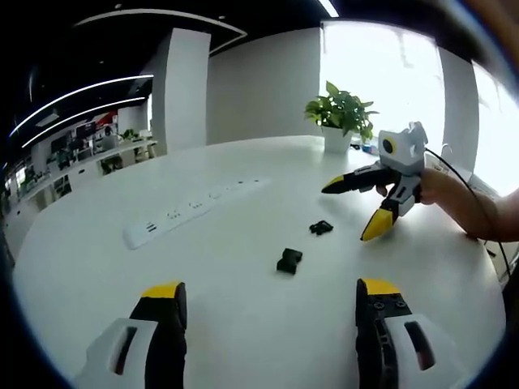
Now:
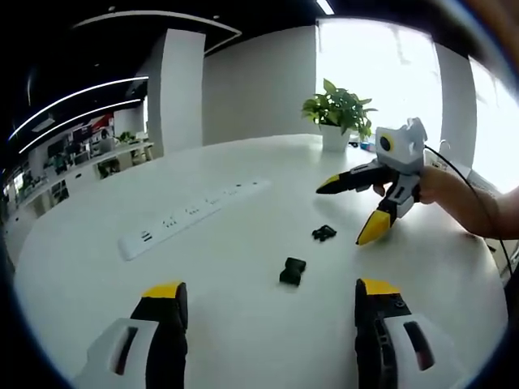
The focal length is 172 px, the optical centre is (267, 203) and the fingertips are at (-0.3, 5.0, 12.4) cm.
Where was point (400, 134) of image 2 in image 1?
[402, 137]
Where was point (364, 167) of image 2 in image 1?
[367, 168]
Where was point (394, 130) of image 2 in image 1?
[396, 134]
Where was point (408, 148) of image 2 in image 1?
[409, 151]
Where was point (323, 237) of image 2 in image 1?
[320, 231]
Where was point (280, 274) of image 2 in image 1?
[278, 263]
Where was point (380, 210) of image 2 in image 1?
[383, 208]
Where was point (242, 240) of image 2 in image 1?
[243, 232]
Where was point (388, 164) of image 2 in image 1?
[391, 165]
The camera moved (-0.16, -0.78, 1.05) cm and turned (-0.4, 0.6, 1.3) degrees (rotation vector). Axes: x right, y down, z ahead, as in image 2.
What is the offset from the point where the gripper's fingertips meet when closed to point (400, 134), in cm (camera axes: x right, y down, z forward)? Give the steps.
In image 1: (402, 137)
Lens distortion: too large to triangulate
Depth by eye ≈ 16.6 cm
Right of the camera ≈ 17.9 cm
Down from the camera ≈ -9.3 cm
From the fingertips = (right, down, depth) - fingertips = (17.9, -9.3, 16.6) - (-0.3, 5.0, 12.4) = (18.2, -14.3, 4.2) cm
Between the fingers? no
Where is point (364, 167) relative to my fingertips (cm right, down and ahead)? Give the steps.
In image 1: (367, 168)
Lens distortion: too large to triangulate
Depth by eye ≈ 25.7 cm
Right of the camera ≈ 16.7 cm
Down from the camera ≈ -6.1 cm
From the fingertips = (right, down, depth) - fingertips = (16.7, -6.1, 25.7) - (-0.3, 5.0, 12.4) = (17.0, -11.1, 13.3) cm
Between the fingers? no
